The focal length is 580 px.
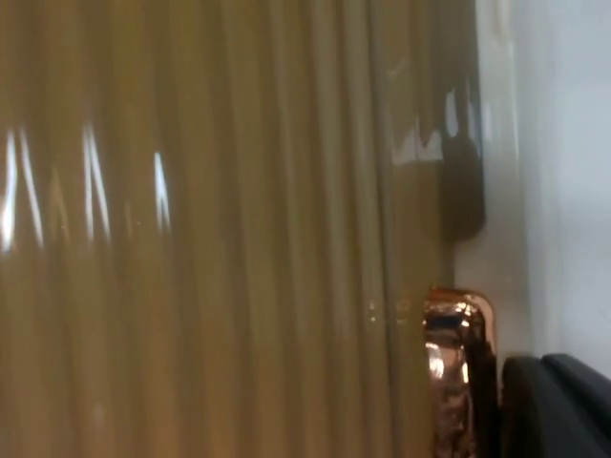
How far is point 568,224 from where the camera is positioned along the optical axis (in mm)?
239

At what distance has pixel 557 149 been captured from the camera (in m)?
0.237

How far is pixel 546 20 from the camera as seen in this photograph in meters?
0.232

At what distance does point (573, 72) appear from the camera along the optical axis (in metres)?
0.234

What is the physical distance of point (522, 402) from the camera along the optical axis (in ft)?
0.397

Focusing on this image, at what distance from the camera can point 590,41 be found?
0.229 meters

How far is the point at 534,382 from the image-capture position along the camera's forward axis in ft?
0.414

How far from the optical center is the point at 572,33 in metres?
0.233

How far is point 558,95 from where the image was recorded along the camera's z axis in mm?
235
